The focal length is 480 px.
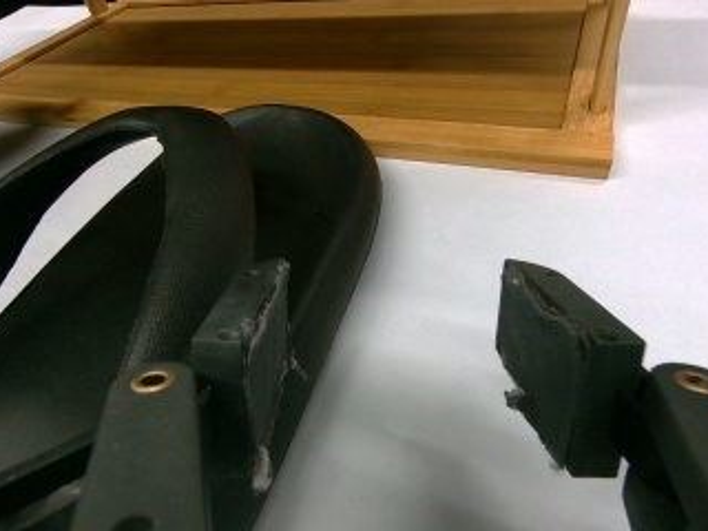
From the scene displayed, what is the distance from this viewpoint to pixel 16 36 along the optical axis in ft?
1.53

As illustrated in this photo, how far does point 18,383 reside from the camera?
4.63 inches

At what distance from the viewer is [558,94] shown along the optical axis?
23.4cm

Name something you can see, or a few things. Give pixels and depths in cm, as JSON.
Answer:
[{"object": "rack", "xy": [350, 76], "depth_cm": 28.3}]

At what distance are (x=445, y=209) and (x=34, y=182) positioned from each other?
0.14 metres

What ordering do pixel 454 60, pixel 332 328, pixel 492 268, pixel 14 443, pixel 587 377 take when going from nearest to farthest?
pixel 587 377, pixel 14 443, pixel 332 328, pixel 492 268, pixel 454 60

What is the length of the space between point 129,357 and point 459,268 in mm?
119

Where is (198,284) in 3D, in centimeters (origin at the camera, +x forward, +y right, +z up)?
(10.4, -3.4, -0.4)

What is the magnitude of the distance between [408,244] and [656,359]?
88mm

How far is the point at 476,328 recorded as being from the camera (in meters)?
0.15

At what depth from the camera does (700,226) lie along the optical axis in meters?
0.17

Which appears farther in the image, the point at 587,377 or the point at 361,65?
the point at 361,65

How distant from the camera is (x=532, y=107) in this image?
229 mm

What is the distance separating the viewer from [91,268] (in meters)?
0.16

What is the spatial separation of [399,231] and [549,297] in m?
0.11

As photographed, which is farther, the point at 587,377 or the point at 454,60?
the point at 454,60

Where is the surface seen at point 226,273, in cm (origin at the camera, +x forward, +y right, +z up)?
(11.1, -2.9, -0.2)

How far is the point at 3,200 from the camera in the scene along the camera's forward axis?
0.14 metres
